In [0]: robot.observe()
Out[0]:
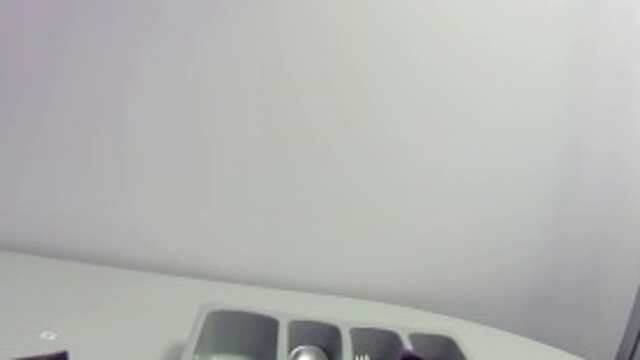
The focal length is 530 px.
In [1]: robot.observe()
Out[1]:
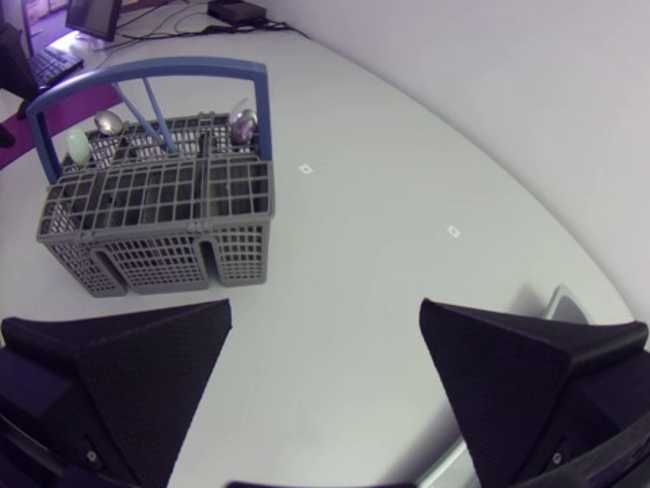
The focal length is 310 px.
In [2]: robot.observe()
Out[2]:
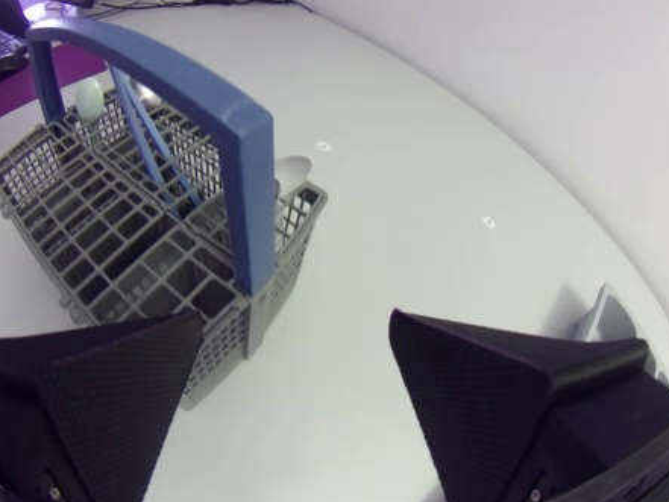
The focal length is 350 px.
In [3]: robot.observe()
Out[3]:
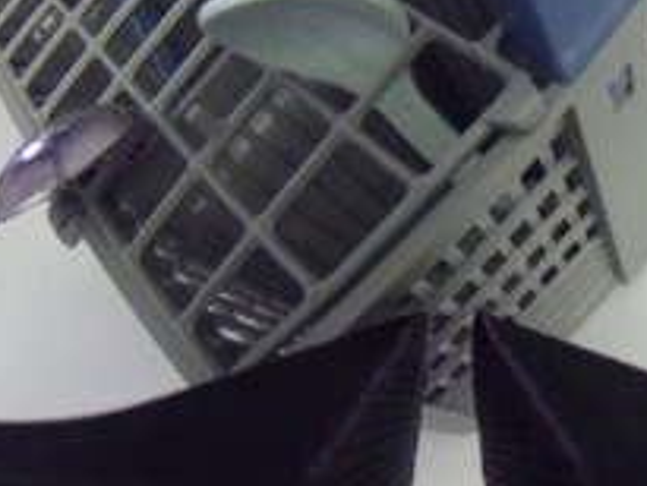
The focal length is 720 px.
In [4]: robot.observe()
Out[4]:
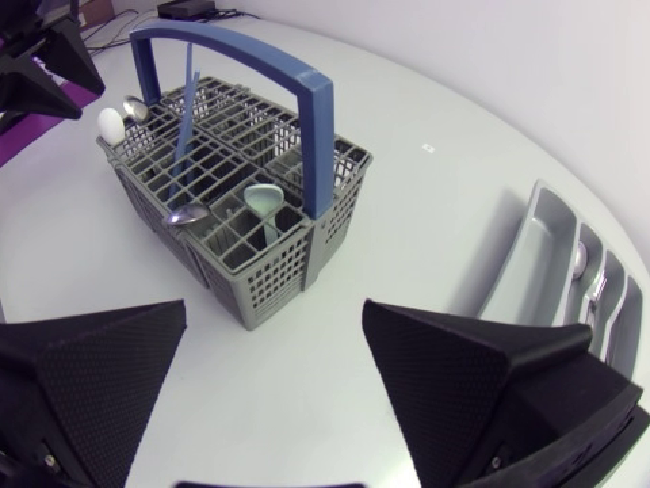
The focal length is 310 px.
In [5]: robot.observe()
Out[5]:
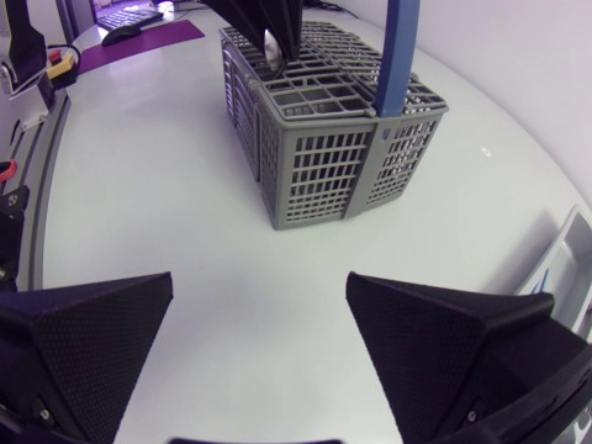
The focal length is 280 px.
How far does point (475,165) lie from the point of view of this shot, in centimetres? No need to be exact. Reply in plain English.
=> It's 35 cm away.
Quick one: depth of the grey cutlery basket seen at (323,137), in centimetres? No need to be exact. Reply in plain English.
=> Somewhere near 17 cm.
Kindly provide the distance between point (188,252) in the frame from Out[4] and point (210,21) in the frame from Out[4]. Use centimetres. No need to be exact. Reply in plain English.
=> Somewhere around 93 cm.
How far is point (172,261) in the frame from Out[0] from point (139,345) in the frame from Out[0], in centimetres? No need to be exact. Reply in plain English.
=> ~26 cm
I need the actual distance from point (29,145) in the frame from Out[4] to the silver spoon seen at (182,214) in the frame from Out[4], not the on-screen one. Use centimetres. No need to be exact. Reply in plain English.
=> Best guess: 57 cm.
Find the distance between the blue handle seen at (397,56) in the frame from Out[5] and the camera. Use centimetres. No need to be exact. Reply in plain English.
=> 14 cm or so.
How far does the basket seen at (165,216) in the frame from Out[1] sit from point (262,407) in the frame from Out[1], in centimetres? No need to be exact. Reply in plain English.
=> About 19 cm.
